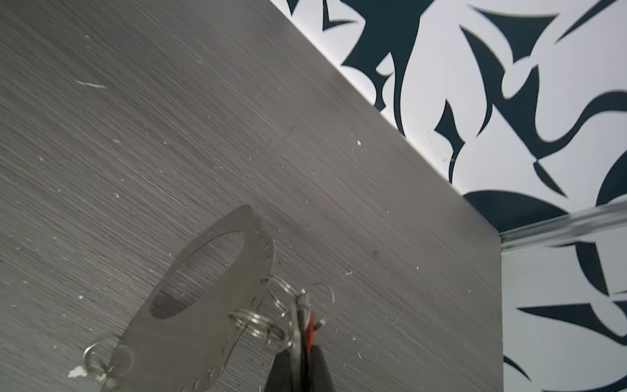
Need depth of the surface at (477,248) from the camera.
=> 527 mm
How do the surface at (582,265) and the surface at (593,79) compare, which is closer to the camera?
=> the surface at (593,79)
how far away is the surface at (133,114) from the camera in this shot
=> 264 mm
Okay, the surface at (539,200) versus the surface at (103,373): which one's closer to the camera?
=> the surface at (103,373)
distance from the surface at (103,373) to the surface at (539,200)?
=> 732 mm
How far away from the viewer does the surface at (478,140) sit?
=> 521 mm
